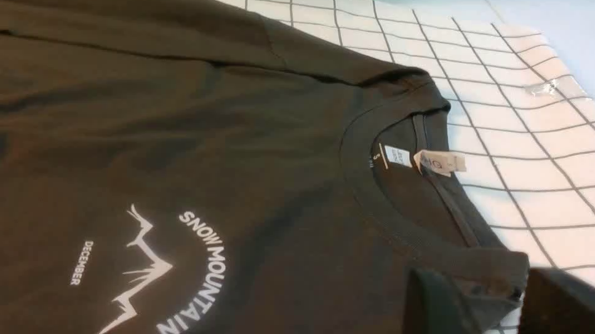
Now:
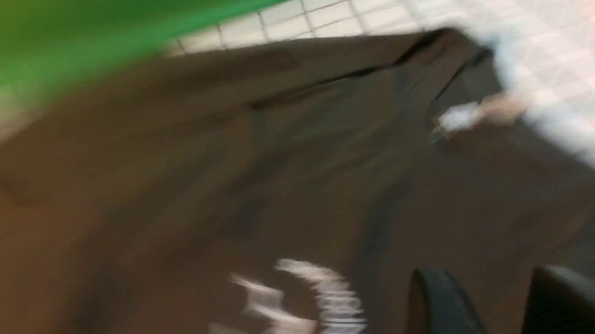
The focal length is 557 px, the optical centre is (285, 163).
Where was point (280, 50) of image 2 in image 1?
[256, 24]
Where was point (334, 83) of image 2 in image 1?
[297, 75]
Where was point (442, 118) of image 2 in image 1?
[385, 148]
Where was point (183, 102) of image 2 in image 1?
[142, 32]
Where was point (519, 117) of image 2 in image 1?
[454, 174]
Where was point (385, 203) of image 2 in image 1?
[309, 199]
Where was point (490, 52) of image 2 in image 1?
[448, 106]
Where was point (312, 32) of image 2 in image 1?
[292, 23]
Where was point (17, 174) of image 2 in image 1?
out of view
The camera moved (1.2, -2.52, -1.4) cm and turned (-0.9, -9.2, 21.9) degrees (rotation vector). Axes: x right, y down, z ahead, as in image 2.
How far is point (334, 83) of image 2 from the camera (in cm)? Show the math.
Same point in image 1: (297, 75)
Lens distortion: small
Corrected for the turn = (297, 75) rotated by (0.9, 9.2, -21.9) degrees = (349, 50)
Shift in y = 50 - 83 = -33 px
Pixels from centre = 50 - 163 = -113 px
Depth = (focal length * move down - pixels from centre * move ahead) / shift = (557 * (-2.52) - (-113) * (-1.4)) / (-33) = (-1403.64 - 158.2) / (-33) = -1561.84 / (-33) = 47.3 cm
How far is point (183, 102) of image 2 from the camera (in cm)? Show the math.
Same point in image 1: (142, 32)
Lens distortion: small
Corrected for the turn = (142, 32) rotated by (0.9, 9.2, -21.9) degrees = (193, 72)
Shift in y = 72 - 102 = -30 px
Pixels from centre = 72 - 163 = -91 px
Depth = (focal length * move down - pixels from centre * move ahead) / shift = (557 * (-2.52) - (-91) * (-1.4)) / (-30) = (-1403.64 - 127.4) / (-30) = -1531.04 / (-30) = 51.0 cm
